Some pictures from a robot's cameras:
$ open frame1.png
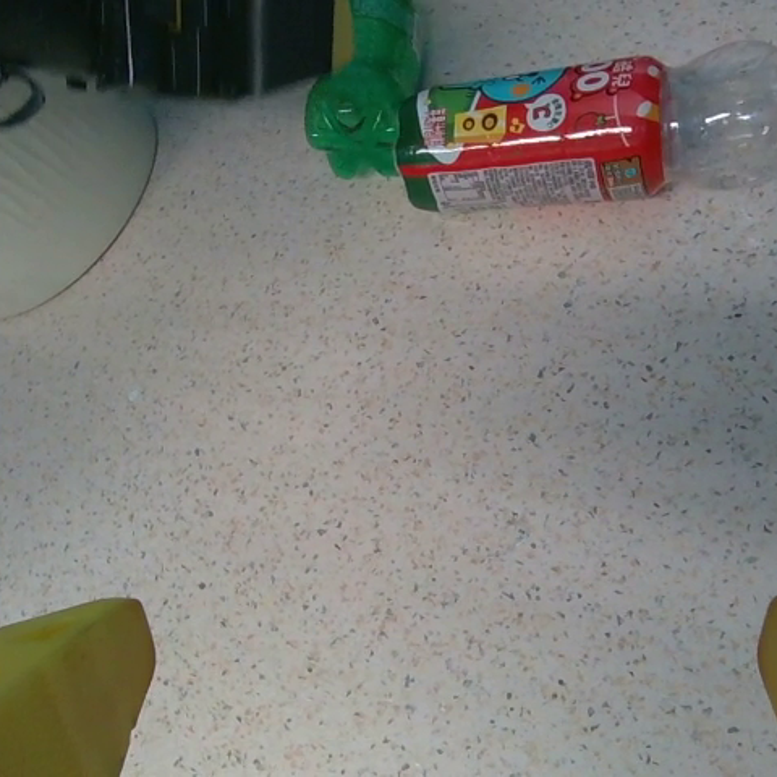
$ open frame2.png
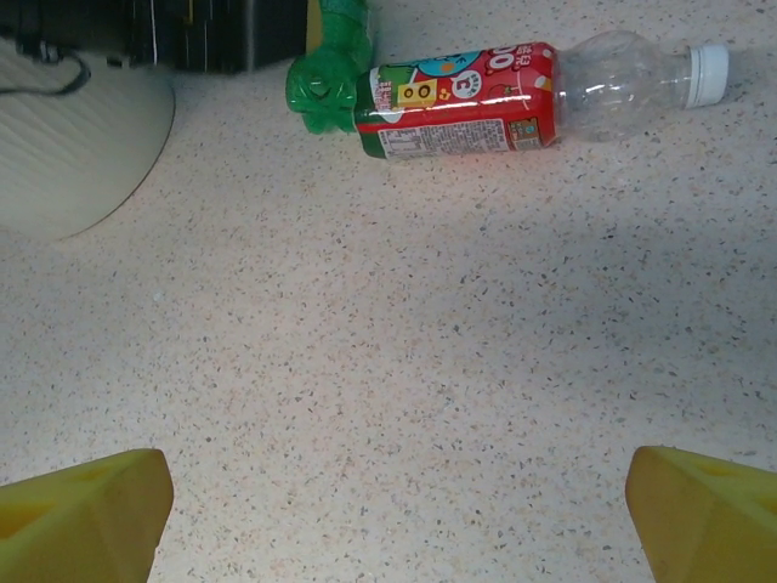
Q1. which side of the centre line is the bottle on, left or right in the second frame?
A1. right

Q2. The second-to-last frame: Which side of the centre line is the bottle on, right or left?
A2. right

